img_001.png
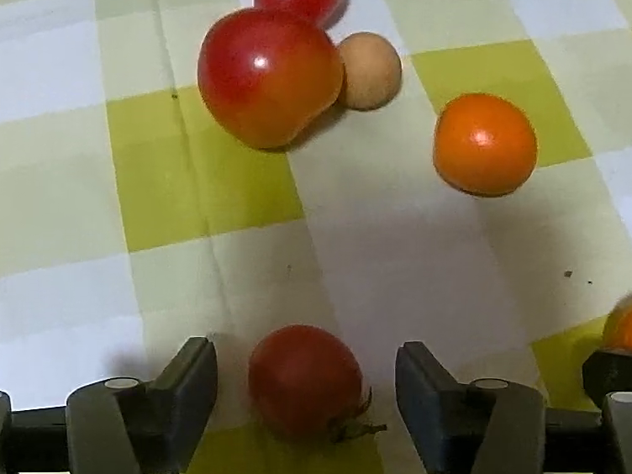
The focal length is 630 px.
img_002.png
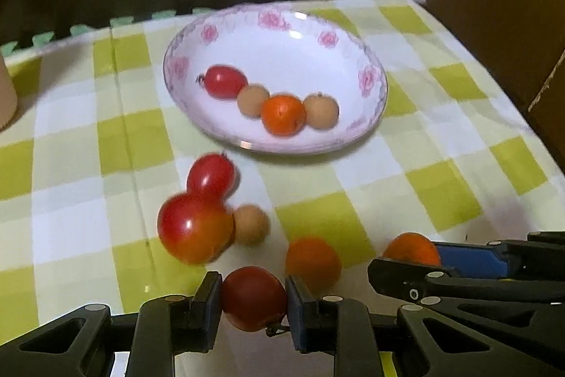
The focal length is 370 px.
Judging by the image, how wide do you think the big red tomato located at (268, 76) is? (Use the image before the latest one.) 4.1 centimeters
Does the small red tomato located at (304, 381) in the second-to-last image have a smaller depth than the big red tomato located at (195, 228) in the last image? yes
